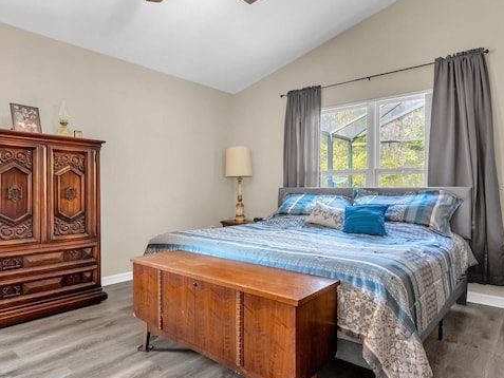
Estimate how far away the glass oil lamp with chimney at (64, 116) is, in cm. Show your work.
Endpoints: (64, 101), (64, 136)
True size ≈ 32.8 cm
Size in the image = 136 - 101 = 35 px
Focal length ≈ 350 px
Distance = focal length × true size / size in the image = 350 × 32.8 / 35 = 328.0 cm
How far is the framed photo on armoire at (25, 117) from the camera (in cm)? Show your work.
Endpoints: (11, 117), (40, 118)
True size ≈ 25.4 cm
Size in the image = √((40 - 11)² + (118 - 117)²) = 29 px
Distance = focal length × true size / size in the image = 350 × 25.4 / 29 = 306.6 cm
